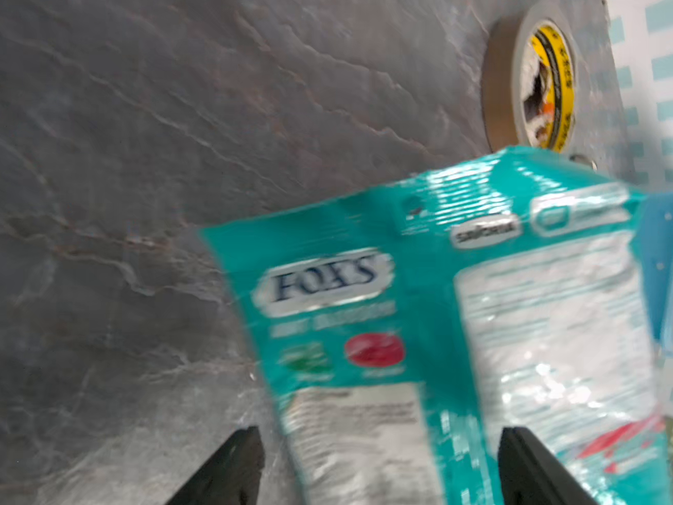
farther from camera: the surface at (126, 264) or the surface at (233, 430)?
surface at (233, 430)
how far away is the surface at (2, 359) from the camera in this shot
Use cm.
9.3
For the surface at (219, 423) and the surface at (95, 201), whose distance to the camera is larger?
surface at (219, 423)
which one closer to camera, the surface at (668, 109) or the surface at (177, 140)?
surface at (177, 140)
